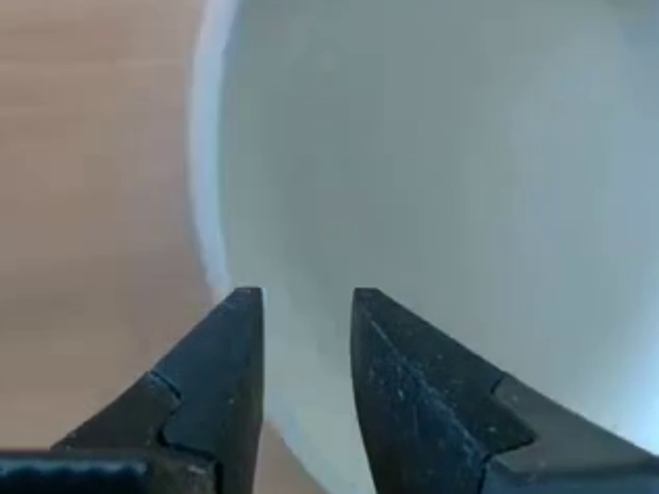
Question: What's the distance to point (x=653, y=305) from the camera position (centimeters)? Roughly is fine. Reply in plain English.
Answer: It's roughly 21cm from the lens.

Question: Estimate how far from the lens point (x=7, y=351) is. In centimeters, please. Roughly is fine. Reply in plain English.
Answer: The depth is 13cm.

Question: How far is point (x=169, y=48) from where the picture was taken (centimeters)? Roughly is fine. Reply in plain English.
Answer: Approximately 14cm.

Question: What's the depth to point (x=564, y=201) (centimeters)? Roughly is fine. Reply in plain English.
Answer: Around 20cm.

Question: Quick one: depth of point (x=363, y=38) (centimeters)? Roughly is fine. Reply in plain English.
Answer: The camera is 16cm from point (x=363, y=38).

Question: How far off is point (x=324, y=115) from point (x=653, y=305) (centimeters)? Roughly is fine. Reply in plain English.
Answer: Just about 11cm.

